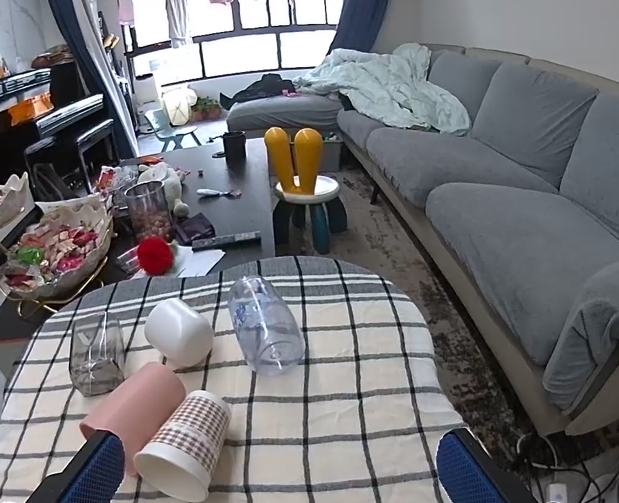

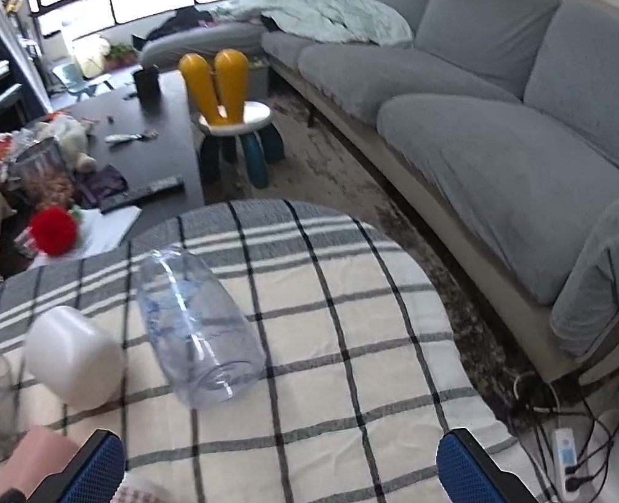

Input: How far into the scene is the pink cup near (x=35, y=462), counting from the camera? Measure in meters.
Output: 0.16
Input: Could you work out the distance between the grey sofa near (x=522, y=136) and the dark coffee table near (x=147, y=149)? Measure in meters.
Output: 0.89
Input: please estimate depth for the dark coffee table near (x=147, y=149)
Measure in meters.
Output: 0.80
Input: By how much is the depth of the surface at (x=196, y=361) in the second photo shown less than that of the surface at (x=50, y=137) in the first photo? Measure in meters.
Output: 1.94
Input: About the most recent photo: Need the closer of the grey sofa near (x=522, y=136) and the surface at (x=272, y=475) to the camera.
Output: surface at (x=272, y=475)
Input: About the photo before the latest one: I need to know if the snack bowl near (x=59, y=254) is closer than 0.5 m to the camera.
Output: no
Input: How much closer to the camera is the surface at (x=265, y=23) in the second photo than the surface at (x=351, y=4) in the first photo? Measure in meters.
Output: 0.83
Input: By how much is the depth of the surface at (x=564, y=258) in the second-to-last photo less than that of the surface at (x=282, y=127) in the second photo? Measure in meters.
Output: 1.02
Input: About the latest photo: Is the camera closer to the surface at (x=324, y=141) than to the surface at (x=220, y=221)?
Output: no
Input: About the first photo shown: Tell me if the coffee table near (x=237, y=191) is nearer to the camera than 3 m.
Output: yes
